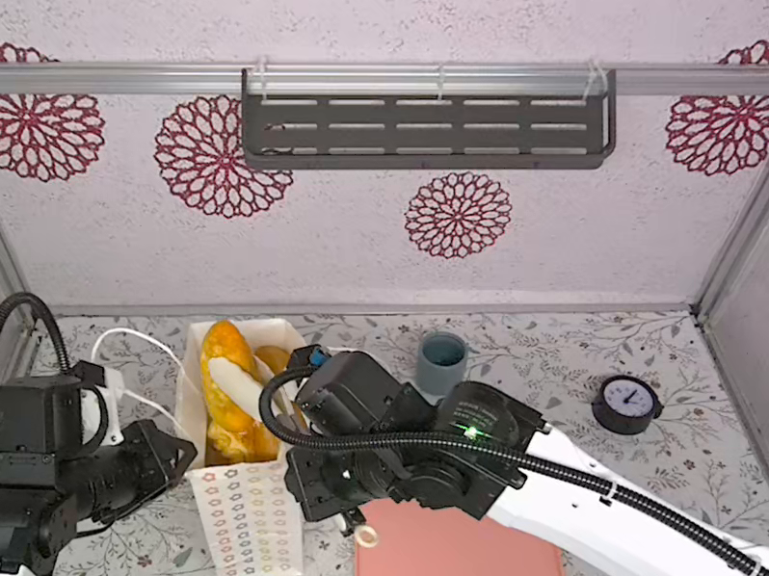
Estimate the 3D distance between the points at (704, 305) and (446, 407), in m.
0.966
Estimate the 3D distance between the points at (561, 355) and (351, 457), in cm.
70.9
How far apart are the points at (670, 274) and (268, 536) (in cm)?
85.3
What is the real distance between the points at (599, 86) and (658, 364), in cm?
46.6
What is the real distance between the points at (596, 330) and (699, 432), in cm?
23.7
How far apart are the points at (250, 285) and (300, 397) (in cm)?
76.8
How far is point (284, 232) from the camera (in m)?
1.160
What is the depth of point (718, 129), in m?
1.035
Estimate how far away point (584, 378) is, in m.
1.158
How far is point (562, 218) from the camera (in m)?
1.157
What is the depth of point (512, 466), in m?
0.460
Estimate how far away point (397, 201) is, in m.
1.127
